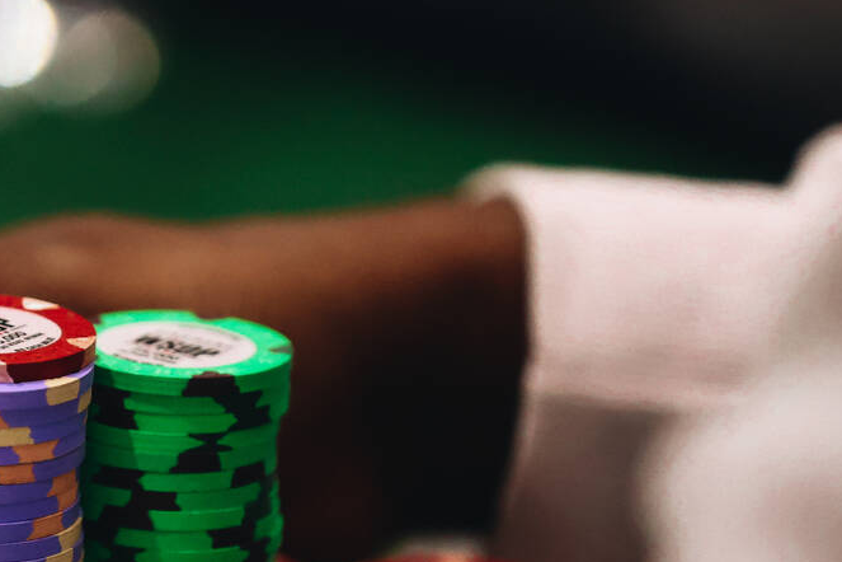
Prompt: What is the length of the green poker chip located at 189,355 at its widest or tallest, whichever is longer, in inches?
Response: Somewhere around 1.4 in.

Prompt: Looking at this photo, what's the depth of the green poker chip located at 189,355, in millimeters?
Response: That's 424 mm.

